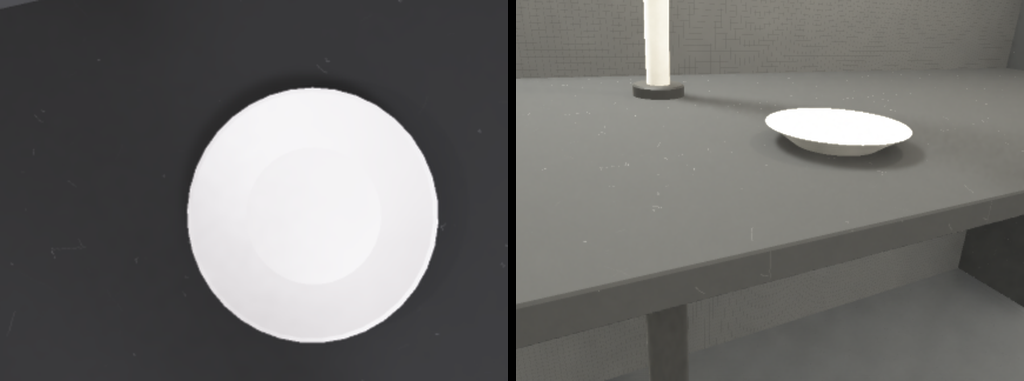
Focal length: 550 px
(1) From this vantage point, how far off is the plate located at (313, 215)? Use mm. Leave out the unit.
Solution: 415
(2) Which is the more distant of the point at (105, 144) and the point at (484, 364)?
Solution: point at (105, 144)
(3) Any idea how far the point at (105, 144) is from the plate located at (313, 215)? Use mm. Leave out the unit.
Solution: 186
(4) I'd like to know the distance between the point at (259, 38) and the point at (484, 364). Use mm. Leave out the unit.
Solution: 297
(5) Find the distance between the point at (259, 38) and the camera. Use mm. Leave out the unit.
Solution: 436
(6) For this image, determine the depth of the point at (487, 105). Use mm. Leave out the unit.
Solution: 387
